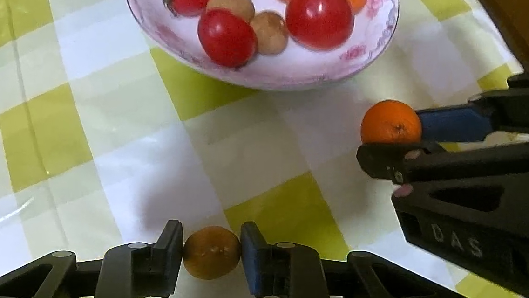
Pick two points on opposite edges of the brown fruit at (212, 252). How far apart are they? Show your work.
Real span ≈ 2.4 cm
Edges: (212, 225), (212, 280)
Span in the image = 280 − 225 = 55 px
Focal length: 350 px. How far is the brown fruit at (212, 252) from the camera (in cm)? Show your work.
Depth = focal length × real span ÷ span in the image = 350 × 2.4 ÷ 55 = 15.3 cm
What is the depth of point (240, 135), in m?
0.20
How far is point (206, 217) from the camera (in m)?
0.19
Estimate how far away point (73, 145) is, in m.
0.20
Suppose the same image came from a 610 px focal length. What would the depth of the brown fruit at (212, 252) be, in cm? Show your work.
Depth = focal length × real span ÷ span in the image = 610 × 2.4 ÷ 55 = 26.6 cm
